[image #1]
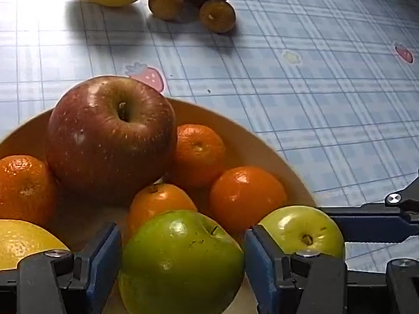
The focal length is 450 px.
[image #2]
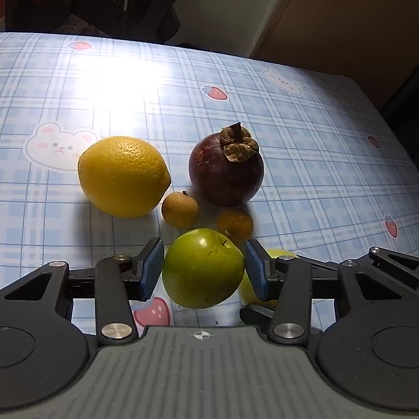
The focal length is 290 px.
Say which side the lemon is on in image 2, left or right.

left

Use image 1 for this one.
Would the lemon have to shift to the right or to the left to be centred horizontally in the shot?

right

